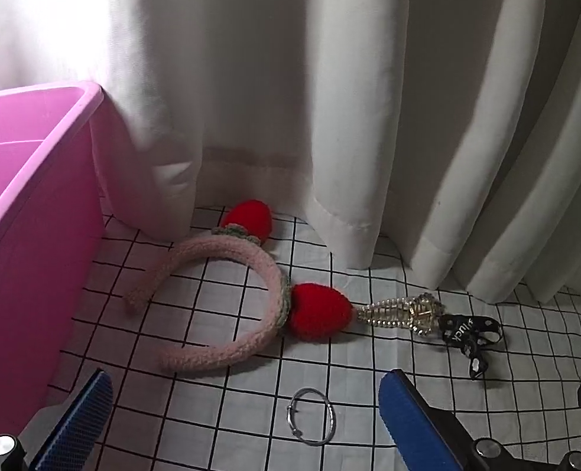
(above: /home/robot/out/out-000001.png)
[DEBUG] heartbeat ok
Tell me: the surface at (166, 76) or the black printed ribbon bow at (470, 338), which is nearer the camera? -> The surface at (166, 76)
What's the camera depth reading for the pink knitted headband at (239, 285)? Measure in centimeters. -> 38.5 cm
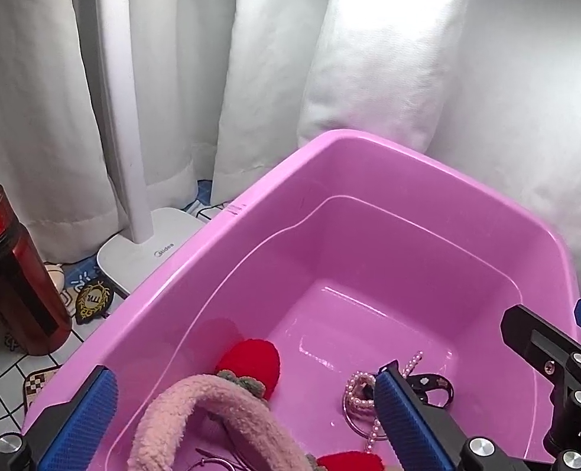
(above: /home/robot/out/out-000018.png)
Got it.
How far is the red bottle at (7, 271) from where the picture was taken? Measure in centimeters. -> 23.1 cm
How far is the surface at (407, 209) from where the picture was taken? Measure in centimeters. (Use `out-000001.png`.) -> 41.4 cm
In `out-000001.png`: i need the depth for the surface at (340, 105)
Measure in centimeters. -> 29.9 cm
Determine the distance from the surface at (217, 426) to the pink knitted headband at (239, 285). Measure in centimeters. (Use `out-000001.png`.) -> 15.5 cm
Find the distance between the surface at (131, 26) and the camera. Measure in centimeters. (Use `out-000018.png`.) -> 27.6 cm
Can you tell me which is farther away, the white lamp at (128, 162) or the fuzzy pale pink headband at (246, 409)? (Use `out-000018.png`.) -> The white lamp
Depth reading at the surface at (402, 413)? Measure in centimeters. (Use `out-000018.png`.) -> 8.8 cm
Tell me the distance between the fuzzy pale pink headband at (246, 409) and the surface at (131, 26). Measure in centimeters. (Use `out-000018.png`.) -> 34.8 cm
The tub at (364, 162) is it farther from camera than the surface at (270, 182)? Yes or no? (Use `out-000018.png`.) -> Yes
